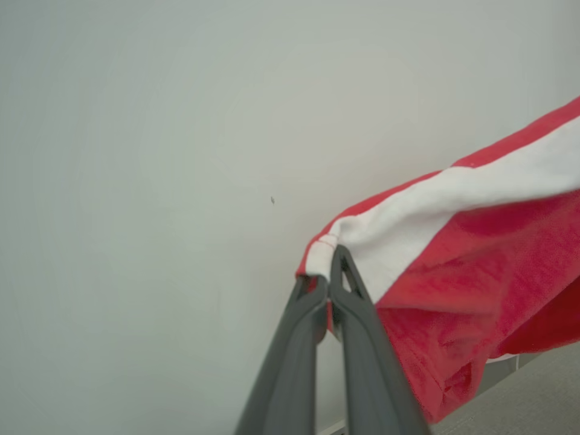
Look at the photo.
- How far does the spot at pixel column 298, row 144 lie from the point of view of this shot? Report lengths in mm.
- roughly 300 millimeters
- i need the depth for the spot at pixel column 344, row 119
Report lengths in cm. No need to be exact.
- roughly 30 centimeters
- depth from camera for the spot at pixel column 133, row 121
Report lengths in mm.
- roughly 255 millimeters
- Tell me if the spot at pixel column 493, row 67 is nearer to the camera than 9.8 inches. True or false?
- false
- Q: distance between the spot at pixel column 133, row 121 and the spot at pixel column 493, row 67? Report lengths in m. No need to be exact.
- roughly 0.39 meters
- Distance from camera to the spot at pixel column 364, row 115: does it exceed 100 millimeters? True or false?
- true
